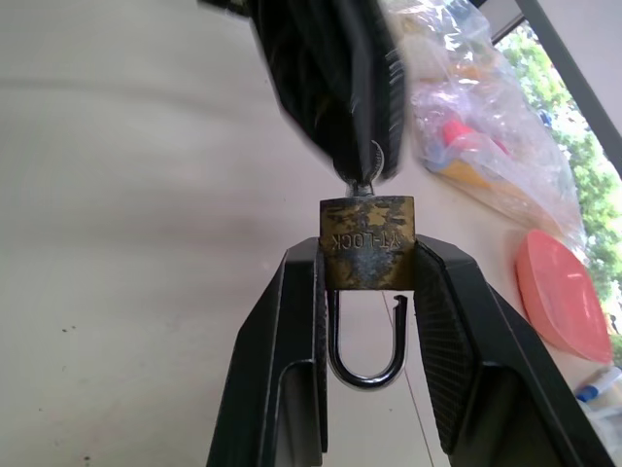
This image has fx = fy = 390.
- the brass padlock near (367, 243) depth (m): 0.093
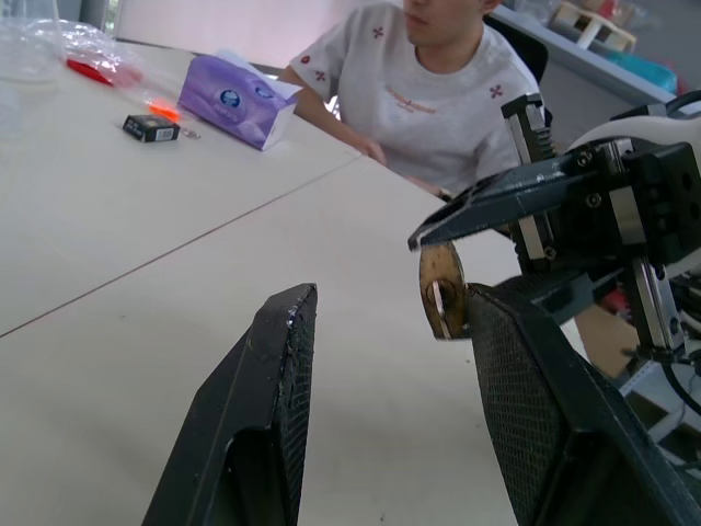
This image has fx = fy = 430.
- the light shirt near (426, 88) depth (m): 0.889
